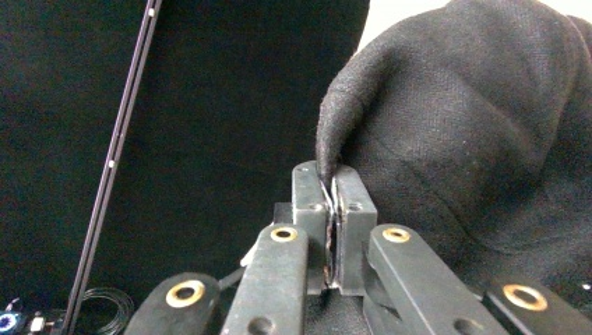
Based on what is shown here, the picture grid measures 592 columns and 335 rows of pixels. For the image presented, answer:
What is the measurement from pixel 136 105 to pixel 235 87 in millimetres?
348

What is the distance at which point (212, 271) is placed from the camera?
1.35 meters

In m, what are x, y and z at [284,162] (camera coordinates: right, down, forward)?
(-0.049, -0.020, 1.321)

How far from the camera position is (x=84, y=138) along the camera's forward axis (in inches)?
38.87

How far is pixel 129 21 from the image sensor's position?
943 mm

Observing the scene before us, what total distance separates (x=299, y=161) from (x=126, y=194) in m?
0.69

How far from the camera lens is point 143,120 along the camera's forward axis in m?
1.05

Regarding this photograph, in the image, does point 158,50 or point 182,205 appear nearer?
point 158,50

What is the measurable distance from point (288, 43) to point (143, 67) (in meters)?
0.53

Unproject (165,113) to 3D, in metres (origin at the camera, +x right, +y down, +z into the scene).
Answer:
(-0.461, -0.190, 1.074)

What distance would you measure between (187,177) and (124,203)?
23.7 centimetres

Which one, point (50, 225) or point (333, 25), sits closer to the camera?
point (50, 225)

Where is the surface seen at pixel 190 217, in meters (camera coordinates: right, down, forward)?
(-0.425, 0.203, 1.230)

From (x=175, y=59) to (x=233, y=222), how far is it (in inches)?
27.03

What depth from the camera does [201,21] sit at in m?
1.04

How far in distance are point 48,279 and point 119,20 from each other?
0.94 m

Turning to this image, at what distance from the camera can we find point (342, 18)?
122.8 centimetres

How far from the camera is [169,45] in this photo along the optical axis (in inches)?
39.99

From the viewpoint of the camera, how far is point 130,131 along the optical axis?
1.04m

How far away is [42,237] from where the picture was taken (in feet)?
3.38

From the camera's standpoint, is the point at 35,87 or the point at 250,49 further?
the point at 250,49
